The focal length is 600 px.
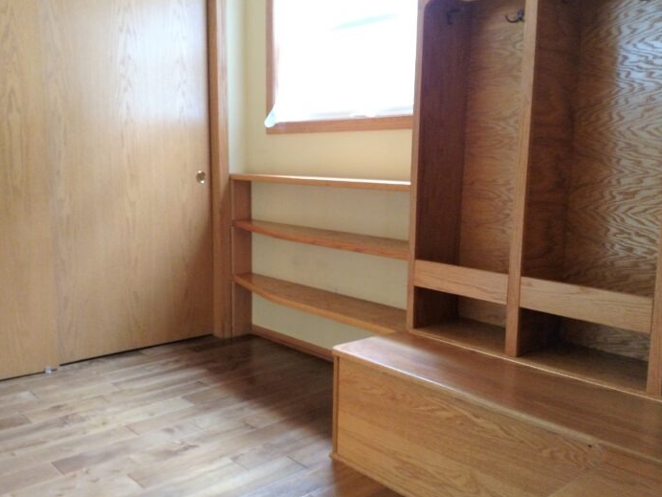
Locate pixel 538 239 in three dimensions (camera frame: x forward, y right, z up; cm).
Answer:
(196, 69, 3)

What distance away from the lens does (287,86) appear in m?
3.31

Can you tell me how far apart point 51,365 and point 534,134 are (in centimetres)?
255

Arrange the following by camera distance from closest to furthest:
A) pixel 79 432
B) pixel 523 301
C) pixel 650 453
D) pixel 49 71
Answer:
pixel 650 453 < pixel 523 301 < pixel 79 432 < pixel 49 71

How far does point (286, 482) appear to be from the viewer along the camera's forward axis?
6.55 ft

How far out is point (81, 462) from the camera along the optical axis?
2.13 m

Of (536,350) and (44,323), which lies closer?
(536,350)

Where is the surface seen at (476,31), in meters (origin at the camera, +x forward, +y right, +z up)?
(2.25, 0.55, 0.82)

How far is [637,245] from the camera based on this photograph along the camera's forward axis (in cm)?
187

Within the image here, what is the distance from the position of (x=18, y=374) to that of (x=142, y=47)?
178cm

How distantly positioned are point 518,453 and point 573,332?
0.66 metres

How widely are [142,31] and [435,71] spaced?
1.78m

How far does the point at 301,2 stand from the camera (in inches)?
125

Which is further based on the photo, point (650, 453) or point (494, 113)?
point (494, 113)

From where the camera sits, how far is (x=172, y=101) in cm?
334

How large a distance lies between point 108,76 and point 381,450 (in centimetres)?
232

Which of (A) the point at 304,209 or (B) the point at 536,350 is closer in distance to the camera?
(B) the point at 536,350

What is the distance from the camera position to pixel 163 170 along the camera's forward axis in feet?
11.0

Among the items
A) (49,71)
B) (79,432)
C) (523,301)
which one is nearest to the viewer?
(523,301)

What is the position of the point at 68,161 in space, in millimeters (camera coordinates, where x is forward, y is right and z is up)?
(3017, -1316, 436)

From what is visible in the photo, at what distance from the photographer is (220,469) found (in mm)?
2075

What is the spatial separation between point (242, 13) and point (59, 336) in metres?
2.07

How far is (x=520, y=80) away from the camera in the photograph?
2049 mm
